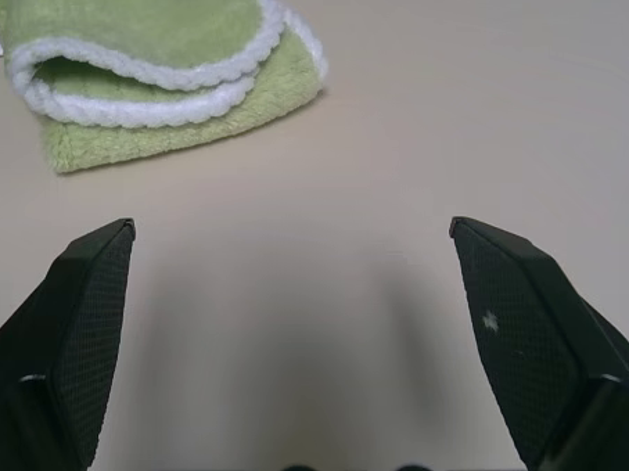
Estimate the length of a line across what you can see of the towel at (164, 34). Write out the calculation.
True size ≈ 12.3 cm
Endpoints: (6, 67), (287, 9)
Size in the image = √((287 - 6)² + (67 - 9)²) = 287 px
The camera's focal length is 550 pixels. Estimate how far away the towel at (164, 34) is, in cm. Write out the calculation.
Depth = focal length × true size / size in the image = 550 × 12.3 / 287 = 23.6 cm
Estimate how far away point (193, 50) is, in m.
0.228
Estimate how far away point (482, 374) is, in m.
0.178
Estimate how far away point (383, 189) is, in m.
0.224
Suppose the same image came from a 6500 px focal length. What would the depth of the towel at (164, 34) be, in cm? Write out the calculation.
Depth = focal length × true size / size in the image = 6500 × 12.3 / 287 = 278.6 cm
